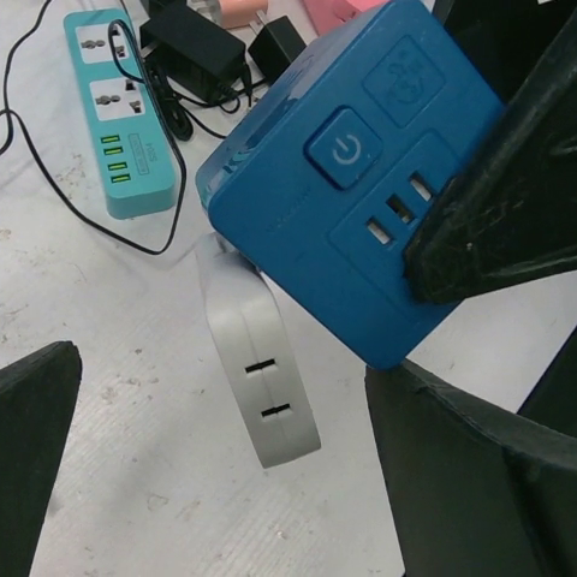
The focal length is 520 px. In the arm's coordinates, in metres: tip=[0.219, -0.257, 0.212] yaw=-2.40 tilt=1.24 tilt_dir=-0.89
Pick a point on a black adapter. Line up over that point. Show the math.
Black adapter: pixel (197, 54)
Where the gripper would land: (220, 353)
Offset right in the picture ≈ 0.000 m
Offset up in the picture ≈ 0.263 m
Picture right, in the arm's axes = (cos(yaw), sin(yaw)) = (cos(-2.40), sin(-2.40)) = (-0.737, -0.675)
Picture up, in the arm's axes = (-sin(yaw), cos(yaw)) = (0.675, -0.737)
Move = offset right * picture right + offset up * picture up = 0.000 * (-0.737, -0.675) + 0.263 * (0.675, -0.737) = (0.178, -0.194) m
Target = tip + move = (0.219, -0.257) + (0.178, -0.194) = (0.397, -0.451) m
Length of the move = sqrt(0.178^2 + (-0.194)^2) = 0.263 m
Lined up before moving (within 0.02 m)? 0.263 >= 0.02, so no
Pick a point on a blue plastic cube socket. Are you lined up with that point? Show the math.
Blue plastic cube socket: pixel (321, 180)
Where the gripper would land: (220, 353)
Offset right in the picture ≈ 0.012 m
Offset up in the picture ≈ 0.022 m
Picture right, in the arm's axes = (cos(yaw), sin(yaw)) = (cos(-2.40), sin(-2.40)) = (-0.737, -0.675)
Picture up, in the arm's axes = (-sin(yaw), cos(yaw)) = (0.675, -0.737)
Move = offset right * picture right + offset up * picture up = 0.012 * (-0.737, -0.675) + 0.022 * (0.675, -0.737) = (0.006, -0.024) m
Target = tip + move = (0.219, -0.257) + (0.006, -0.024) = (0.225, -0.281) m
Length of the move = sqrt(0.006^2 + (-0.024)^2) = 0.025 m
Lined up (within 0.02 m)? 0.025 >= 0.02, so no
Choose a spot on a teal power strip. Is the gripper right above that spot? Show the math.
Teal power strip: pixel (130, 143)
Where the gripper would land: (220, 353)
Offset right in the picture ≈ -0.043 m
Offset up in the picture ≈ 0.184 m
Picture right, in the arm's axes = (cos(yaw), sin(yaw)) = (cos(-2.40), sin(-2.40)) = (-0.737, -0.675)
Picture up, in the arm's axes = (-sin(yaw), cos(yaw)) = (0.675, -0.737)
Move = offset right * picture right + offset up * picture up = -0.043 * (-0.737, -0.675) + 0.184 * (0.675, -0.737) = (0.156, -0.107) m
Target = tip + move = (0.219, -0.257) + (0.156, -0.107) = (0.375, -0.364) m
Length of the move = sqrt(0.156^2 + (-0.107)^2) = 0.189 m
Lined up (within 0.02 m)? 0.189 >= 0.02, so no
